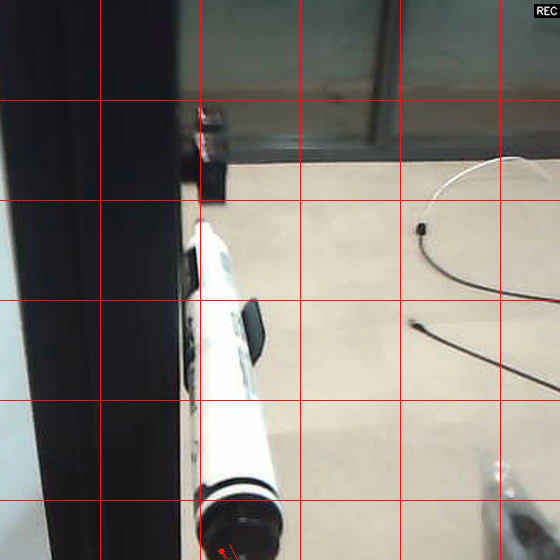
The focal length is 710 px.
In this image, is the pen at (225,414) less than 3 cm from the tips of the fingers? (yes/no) no
